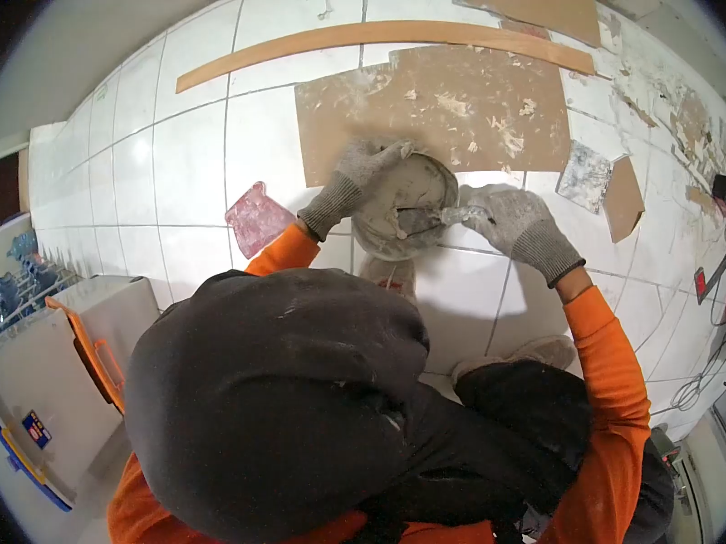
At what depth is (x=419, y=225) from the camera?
45.9cm

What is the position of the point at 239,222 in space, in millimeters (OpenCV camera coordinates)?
(-274, -111, 571)

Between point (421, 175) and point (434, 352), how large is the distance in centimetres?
36.6

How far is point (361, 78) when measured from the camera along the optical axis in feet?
1.315

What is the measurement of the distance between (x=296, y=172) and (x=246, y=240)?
198 millimetres

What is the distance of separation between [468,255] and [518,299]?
0.465 ft

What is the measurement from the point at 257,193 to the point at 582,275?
583mm

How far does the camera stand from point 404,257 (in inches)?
17.99

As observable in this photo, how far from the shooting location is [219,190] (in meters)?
0.556

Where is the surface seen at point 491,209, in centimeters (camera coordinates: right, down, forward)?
(17.4, -8.7, 34.6)

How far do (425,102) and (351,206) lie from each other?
242 mm

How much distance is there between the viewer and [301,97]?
0.437 metres

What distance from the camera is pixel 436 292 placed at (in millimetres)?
519

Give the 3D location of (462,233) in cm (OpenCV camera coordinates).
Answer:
(17.5, -7.0, 46.9)

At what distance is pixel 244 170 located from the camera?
0.523m

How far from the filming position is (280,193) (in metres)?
0.518

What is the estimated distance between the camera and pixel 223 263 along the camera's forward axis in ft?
2.049
